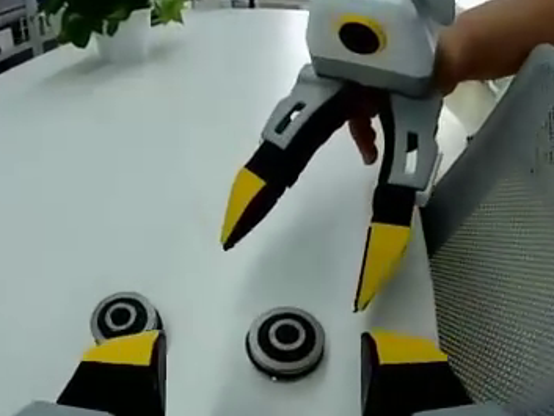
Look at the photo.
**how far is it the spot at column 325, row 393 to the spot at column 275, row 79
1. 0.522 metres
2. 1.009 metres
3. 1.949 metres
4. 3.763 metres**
1.

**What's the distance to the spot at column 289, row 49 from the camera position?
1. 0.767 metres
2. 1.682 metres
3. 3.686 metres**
1.

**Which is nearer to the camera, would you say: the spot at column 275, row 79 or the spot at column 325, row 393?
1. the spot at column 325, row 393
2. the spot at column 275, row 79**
1.

